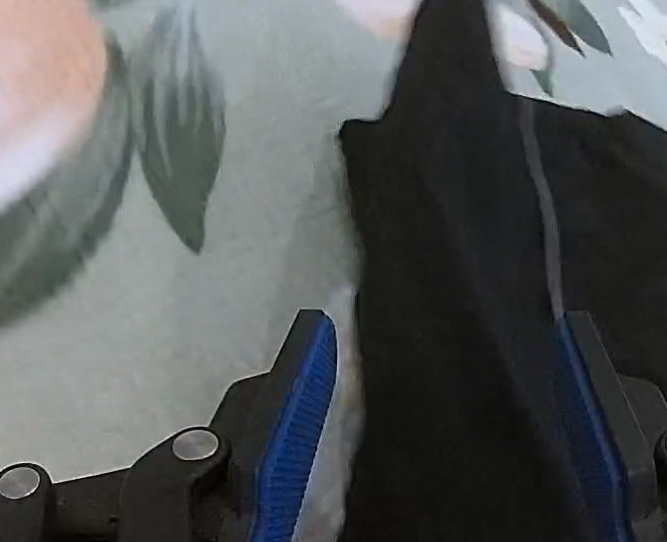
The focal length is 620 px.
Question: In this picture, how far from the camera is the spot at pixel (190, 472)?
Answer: It's about 8.0 centimetres away.

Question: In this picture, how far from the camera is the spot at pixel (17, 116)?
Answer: It's about 22.1 centimetres away.

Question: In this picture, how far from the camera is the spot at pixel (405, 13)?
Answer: It's about 37.6 centimetres away.

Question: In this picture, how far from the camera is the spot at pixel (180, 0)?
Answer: It's about 28.8 centimetres away.

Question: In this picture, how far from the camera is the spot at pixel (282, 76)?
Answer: It's about 29.6 centimetres away.

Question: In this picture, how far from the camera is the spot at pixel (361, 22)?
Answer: It's about 34.9 centimetres away.

